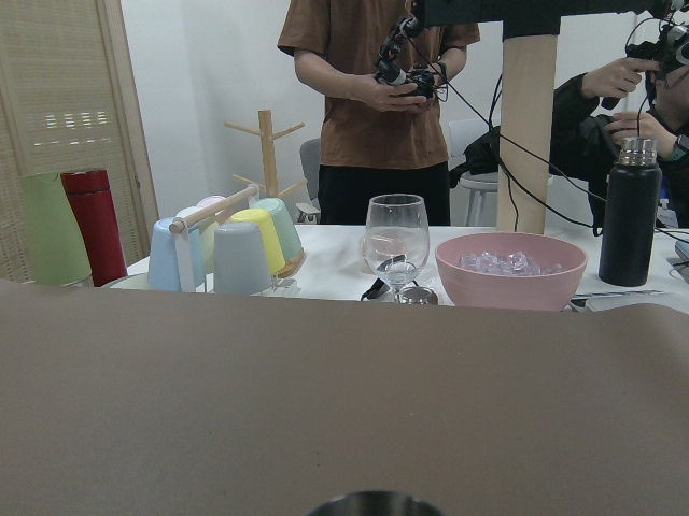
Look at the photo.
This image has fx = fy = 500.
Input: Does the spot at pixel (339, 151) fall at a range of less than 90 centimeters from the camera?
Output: No
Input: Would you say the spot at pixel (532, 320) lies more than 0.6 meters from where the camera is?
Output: No
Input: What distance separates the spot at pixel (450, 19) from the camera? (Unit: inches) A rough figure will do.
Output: It's roughly 38 inches from the lens.
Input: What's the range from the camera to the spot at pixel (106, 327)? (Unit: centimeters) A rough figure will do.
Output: 50 centimeters or so.
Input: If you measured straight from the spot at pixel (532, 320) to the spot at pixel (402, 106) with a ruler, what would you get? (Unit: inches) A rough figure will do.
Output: Around 35 inches.
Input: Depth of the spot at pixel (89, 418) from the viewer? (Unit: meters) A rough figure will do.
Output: 0.36 meters, roughly.
